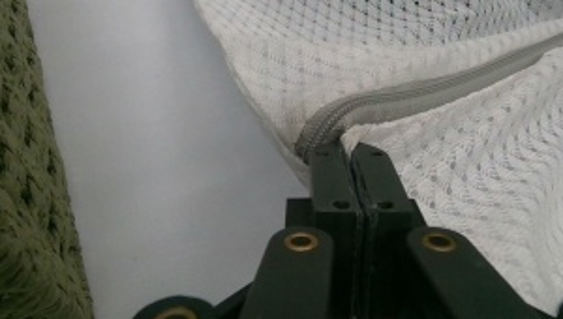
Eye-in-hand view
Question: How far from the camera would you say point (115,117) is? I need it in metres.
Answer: Somewhere near 0.174m.

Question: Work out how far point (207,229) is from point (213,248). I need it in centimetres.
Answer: Approximately 0.8cm.

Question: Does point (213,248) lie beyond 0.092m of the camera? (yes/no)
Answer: Yes

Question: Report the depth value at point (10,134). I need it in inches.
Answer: About 4.3in from the camera.

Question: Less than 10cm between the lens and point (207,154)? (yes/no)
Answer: No

